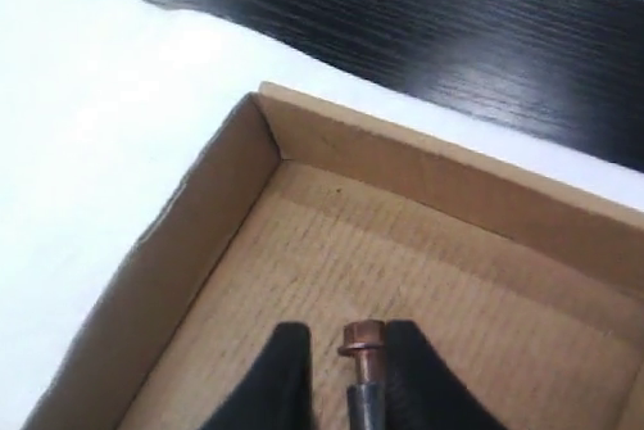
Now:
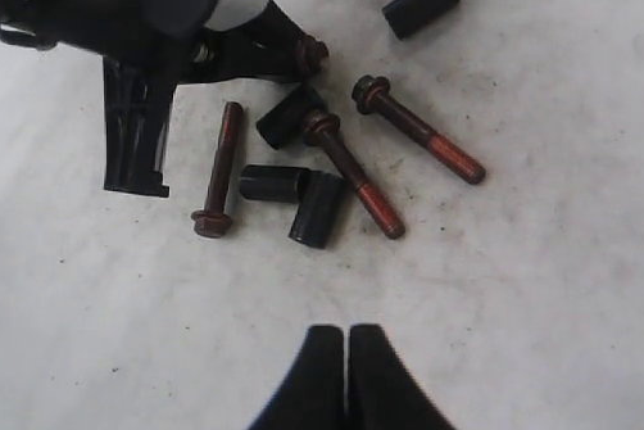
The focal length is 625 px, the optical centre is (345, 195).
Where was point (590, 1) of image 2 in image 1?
out of view
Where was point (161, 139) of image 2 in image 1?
moved
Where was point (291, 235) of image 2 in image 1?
out of view
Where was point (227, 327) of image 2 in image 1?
out of view
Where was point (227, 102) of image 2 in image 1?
out of view
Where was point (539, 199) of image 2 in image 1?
out of view
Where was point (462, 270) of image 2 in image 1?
out of view
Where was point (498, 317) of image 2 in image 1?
out of view
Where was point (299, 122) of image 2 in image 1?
out of view
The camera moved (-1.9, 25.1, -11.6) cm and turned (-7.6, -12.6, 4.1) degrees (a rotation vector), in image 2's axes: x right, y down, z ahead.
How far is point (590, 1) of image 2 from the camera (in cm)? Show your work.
In image 1: out of view, so can't triangulate
Depth by eye ≈ 27.2 cm
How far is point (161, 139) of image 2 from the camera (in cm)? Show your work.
In image 1: it moved, so can't triangulate
Depth by eye ≈ 24.8 cm
